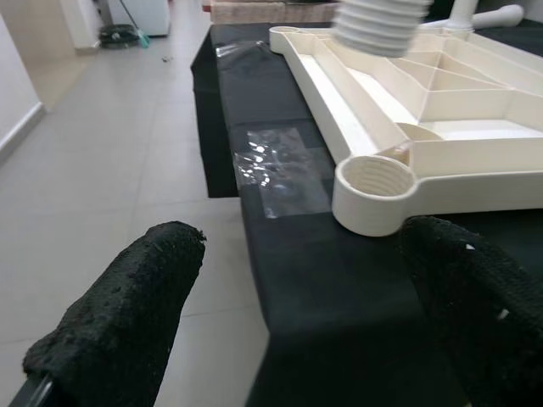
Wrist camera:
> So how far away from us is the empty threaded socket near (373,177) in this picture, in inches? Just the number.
10.2
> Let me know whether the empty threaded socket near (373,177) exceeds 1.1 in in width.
yes
